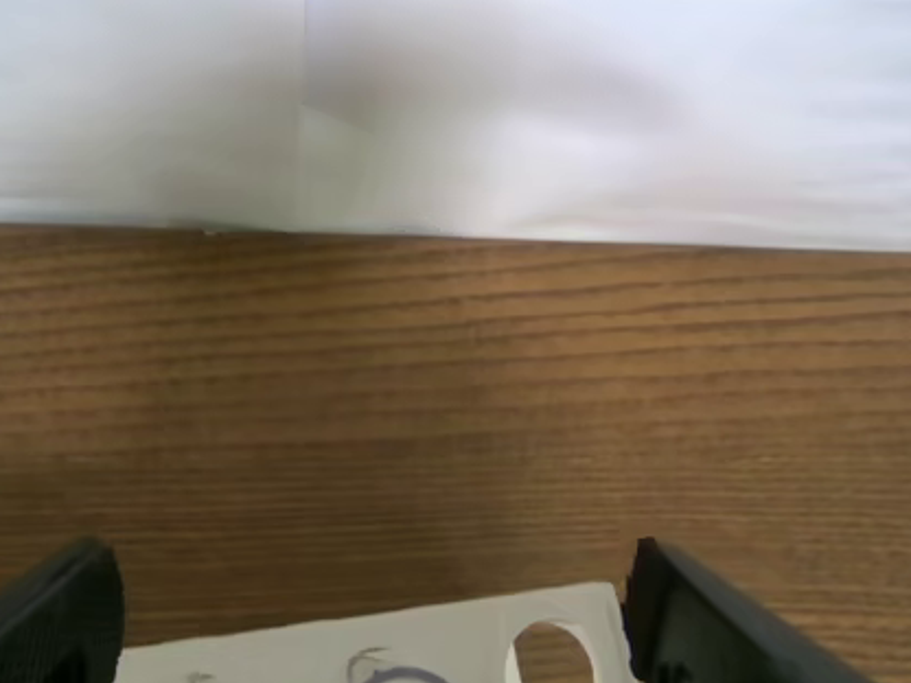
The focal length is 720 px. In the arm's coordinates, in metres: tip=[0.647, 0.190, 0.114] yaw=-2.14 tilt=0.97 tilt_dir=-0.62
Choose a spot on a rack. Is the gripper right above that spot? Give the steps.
Rack: at (375, 93)
Going straight down, the gripper lands at: (357, 615)
Offset right in the picture ≈ 0.000 m
Offset up in the picture ≈ 0.152 m
Picture right, in the arm's axes = (cos(yaw), sin(yaw)) = (cos(-2.14), sin(-2.14)) = (-0.539, -0.842)
Picture up, in the arm's axes = (-sin(yaw), cos(yaw)) = (0.842, -0.539)
Move = offset right * picture right + offset up * picture up = 0.000 * (-0.539, -0.842) + 0.152 * (0.842, -0.539) = (0.128, -0.082) m
Goal = tip + move = (0.647, 0.190) + (0.128, -0.082) = (0.775, 0.108) m
Distance to move = sqrt(0.128^2 + (-0.082)^2) = 0.152 m
Lined up (within 0.02 m)? 0.152 >= 0.02, so no
